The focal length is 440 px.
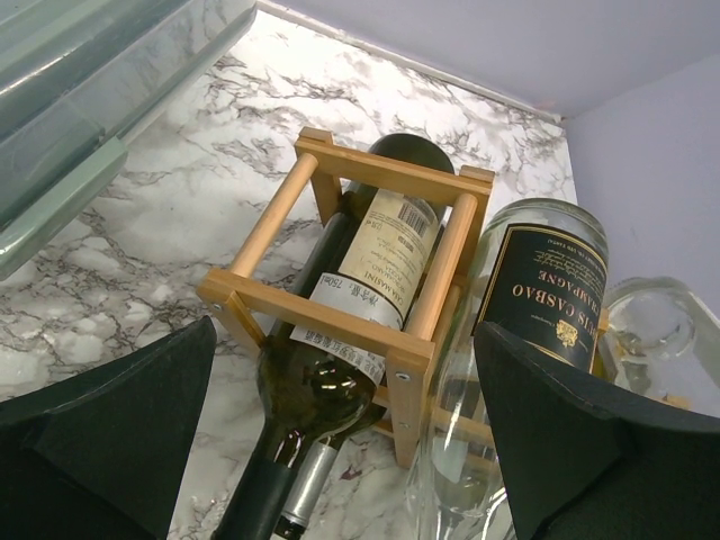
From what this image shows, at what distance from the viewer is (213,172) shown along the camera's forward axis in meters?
0.409

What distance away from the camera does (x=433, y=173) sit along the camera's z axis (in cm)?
26.2

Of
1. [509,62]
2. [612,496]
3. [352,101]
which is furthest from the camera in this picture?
[509,62]

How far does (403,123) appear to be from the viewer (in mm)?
580

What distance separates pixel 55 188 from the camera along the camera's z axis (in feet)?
0.696

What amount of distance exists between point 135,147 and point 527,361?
0.375m

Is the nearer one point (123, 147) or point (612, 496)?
point (612, 496)

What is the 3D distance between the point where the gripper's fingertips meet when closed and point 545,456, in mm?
75

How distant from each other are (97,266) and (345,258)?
0.210 meters

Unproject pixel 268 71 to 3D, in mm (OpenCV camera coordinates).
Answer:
(-101, -216, 464)

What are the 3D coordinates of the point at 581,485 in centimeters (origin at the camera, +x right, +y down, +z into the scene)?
(3.8, 3.7, 7.6)

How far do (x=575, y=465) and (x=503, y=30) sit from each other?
64.5cm

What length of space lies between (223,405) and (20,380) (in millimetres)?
146

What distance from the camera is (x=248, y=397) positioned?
1.296ft

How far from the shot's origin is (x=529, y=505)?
0.330 feet

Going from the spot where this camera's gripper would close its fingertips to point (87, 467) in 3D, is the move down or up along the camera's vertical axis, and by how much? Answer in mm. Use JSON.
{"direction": "down", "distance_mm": 17}

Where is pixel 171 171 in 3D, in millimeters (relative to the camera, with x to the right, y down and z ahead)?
(-169, -91, 385)

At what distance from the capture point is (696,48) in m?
0.689

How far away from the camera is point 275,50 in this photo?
473mm

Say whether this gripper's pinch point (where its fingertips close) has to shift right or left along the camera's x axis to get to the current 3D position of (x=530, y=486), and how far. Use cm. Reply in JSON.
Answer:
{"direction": "right", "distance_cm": 4.5}

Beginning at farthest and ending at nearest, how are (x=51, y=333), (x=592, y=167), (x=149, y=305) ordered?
1. (x=592, y=167)
2. (x=149, y=305)
3. (x=51, y=333)

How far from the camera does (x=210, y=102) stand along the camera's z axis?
16.47 inches

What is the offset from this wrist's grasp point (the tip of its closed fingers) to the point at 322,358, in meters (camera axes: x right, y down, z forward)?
(-0.016, 0.026, 0.092)

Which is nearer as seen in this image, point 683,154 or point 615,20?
point 615,20

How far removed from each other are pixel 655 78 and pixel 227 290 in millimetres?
873

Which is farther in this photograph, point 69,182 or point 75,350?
point 75,350
